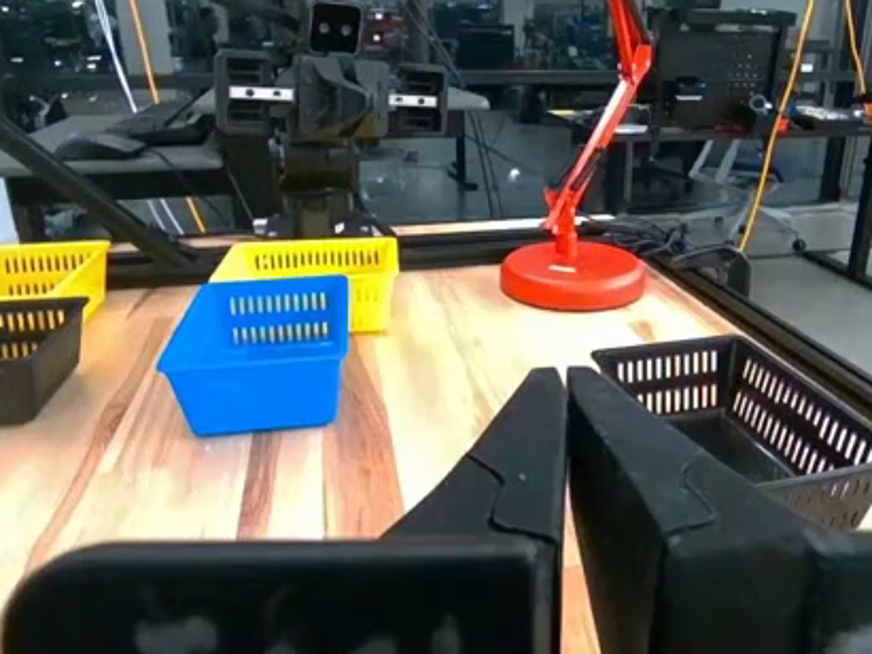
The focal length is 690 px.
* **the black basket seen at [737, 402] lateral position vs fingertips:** right: 150 mm
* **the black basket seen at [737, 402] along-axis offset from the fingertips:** 317 mm
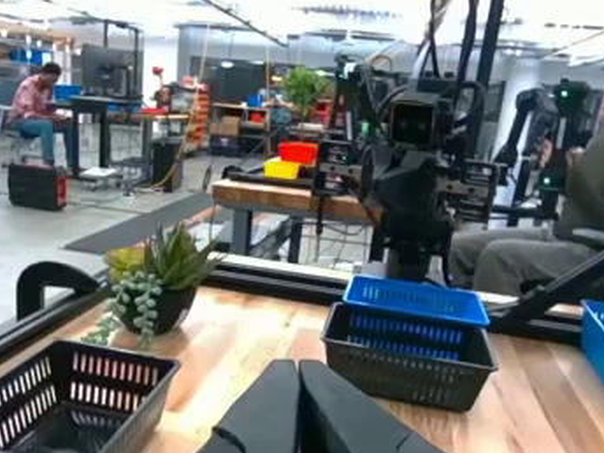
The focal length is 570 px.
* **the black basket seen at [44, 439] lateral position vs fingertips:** left: 163 mm
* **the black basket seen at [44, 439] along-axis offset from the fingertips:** 254 mm
